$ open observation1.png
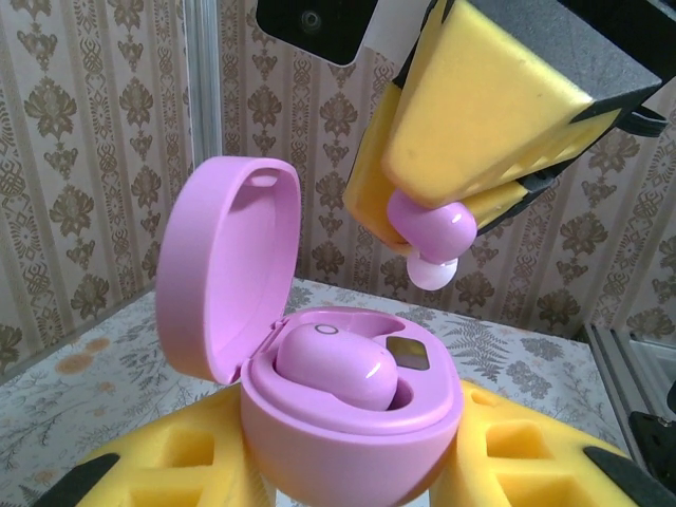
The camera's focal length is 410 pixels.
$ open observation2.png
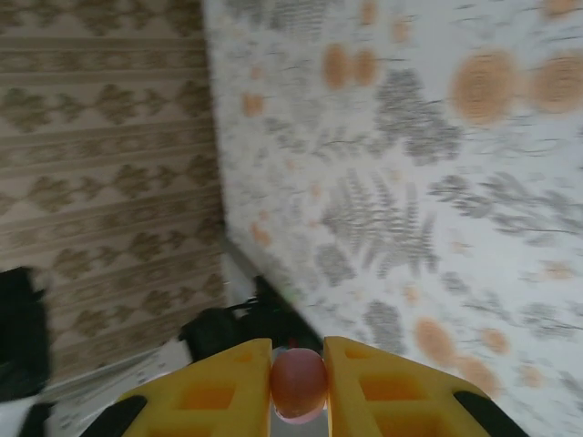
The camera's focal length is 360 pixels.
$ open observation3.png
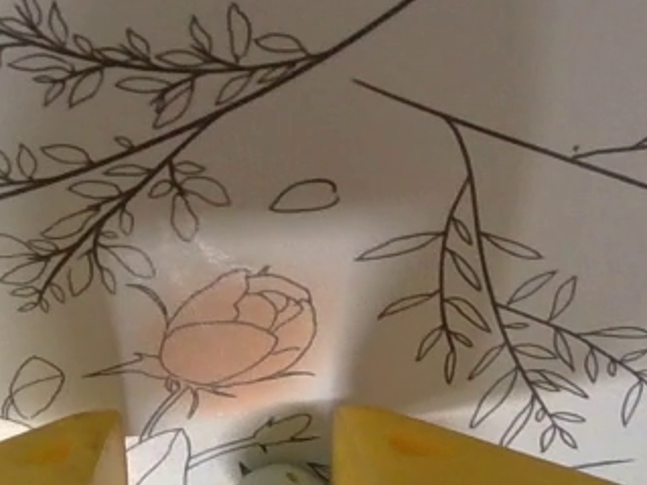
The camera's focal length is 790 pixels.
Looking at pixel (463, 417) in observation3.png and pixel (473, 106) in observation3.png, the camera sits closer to pixel (473, 106) in observation3.png.
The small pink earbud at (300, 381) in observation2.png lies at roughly 8.1 centimeters from the camera.
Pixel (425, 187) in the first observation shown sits 8.4 centimeters from the camera.
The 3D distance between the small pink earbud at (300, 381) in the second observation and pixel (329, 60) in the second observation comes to 30.5 centimeters.
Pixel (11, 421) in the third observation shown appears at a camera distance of 9.5 centimeters.
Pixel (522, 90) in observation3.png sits 7.7 centimeters from the camera.
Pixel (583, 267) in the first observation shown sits 66.5 centimeters from the camera.
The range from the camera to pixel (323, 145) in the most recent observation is 7.8 centimeters.
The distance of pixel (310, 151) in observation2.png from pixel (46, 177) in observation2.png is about 49.2 centimeters.
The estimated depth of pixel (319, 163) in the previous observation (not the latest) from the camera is 37.7 centimeters.
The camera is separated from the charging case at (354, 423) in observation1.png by 6.3 centimeters.
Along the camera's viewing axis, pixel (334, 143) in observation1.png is 72.3 centimeters out.
